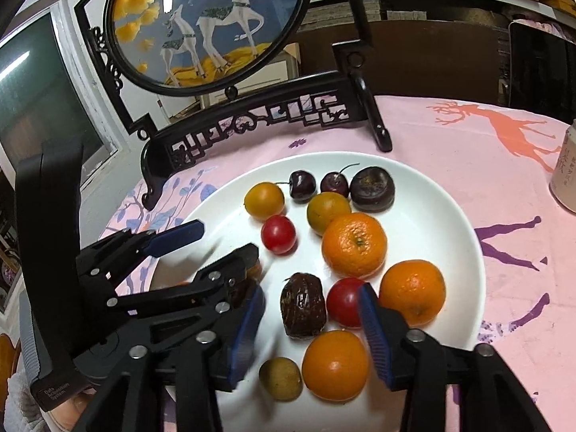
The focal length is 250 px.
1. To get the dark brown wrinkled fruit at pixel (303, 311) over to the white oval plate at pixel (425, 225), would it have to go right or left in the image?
right
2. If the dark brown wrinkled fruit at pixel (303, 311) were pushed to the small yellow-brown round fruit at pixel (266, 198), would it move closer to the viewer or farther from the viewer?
farther
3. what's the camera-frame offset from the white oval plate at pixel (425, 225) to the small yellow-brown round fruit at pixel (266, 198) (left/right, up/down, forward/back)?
13.0 cm to the left, 2.4 cm up, 3.7 cm forward
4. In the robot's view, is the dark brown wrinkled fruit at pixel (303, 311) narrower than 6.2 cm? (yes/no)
yes
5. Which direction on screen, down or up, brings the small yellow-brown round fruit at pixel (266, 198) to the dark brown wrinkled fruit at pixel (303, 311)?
down
